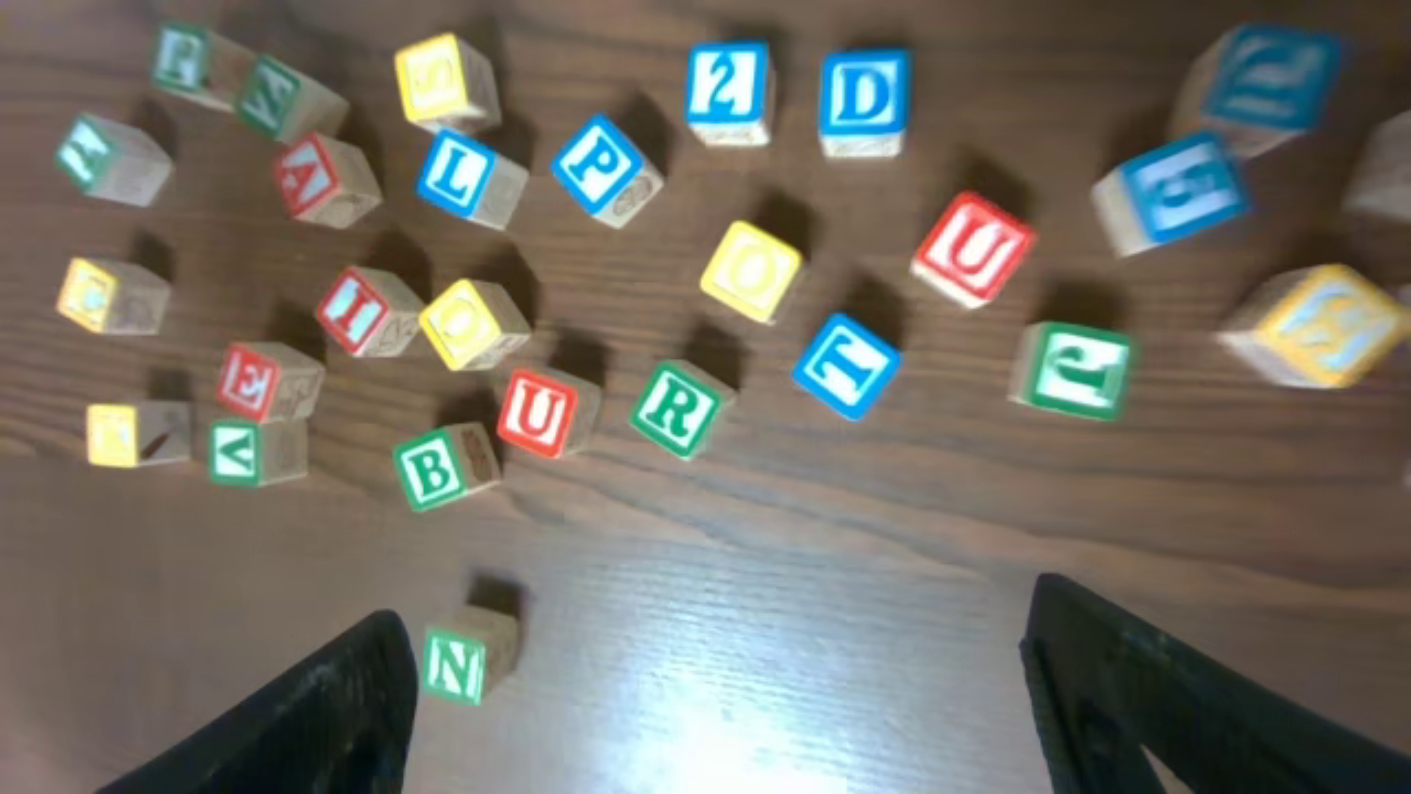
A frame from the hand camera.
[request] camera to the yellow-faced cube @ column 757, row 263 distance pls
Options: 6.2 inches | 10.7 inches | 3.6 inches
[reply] 10.7 inches
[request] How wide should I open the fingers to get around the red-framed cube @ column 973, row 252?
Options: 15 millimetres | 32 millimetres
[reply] 32 millimetres
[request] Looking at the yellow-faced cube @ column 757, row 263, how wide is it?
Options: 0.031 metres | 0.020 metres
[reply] 0.031 metres
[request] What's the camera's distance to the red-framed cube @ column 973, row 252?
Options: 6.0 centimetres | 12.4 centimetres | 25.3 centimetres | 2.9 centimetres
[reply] 25.3 centimetres
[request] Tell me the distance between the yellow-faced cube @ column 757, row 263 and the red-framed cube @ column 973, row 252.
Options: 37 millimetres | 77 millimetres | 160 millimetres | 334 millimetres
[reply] 77 millimetres
